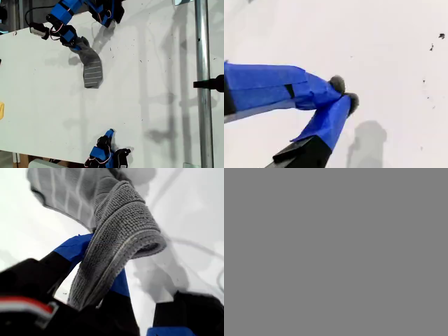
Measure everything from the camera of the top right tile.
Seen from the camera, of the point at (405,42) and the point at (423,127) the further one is the point at (405,42).
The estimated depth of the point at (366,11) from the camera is 7.9 in.
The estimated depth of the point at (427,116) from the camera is 5.6 in.
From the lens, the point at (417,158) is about 5.4 in away.
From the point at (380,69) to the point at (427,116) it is 1.8 in.
